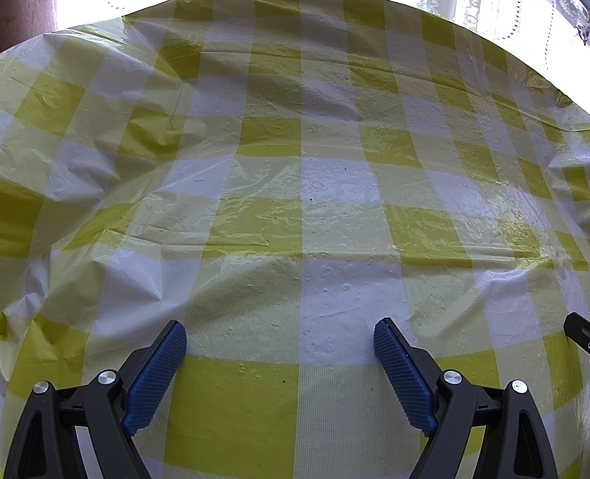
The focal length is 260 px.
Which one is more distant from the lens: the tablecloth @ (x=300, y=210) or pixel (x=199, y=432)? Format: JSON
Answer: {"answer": "tablecloth @ (x=300, y=210)"}
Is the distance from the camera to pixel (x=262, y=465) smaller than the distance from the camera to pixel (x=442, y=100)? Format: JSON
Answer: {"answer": true}
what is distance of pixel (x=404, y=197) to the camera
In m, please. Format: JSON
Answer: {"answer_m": 0.189}
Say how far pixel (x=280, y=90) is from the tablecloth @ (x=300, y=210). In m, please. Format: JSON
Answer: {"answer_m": 0.153}
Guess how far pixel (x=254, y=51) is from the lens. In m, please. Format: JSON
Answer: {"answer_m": 0.242}
